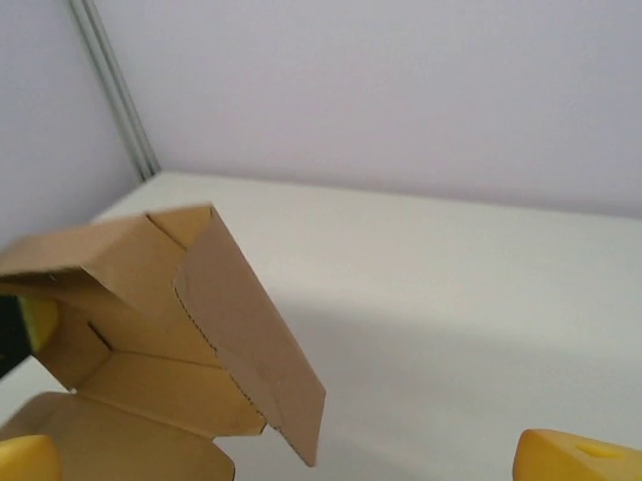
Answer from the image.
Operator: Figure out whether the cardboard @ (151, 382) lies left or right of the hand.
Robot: left
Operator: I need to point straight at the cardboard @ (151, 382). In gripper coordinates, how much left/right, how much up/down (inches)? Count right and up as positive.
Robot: (-3.1, -4.0)
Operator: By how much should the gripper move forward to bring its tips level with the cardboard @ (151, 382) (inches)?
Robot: 6.0
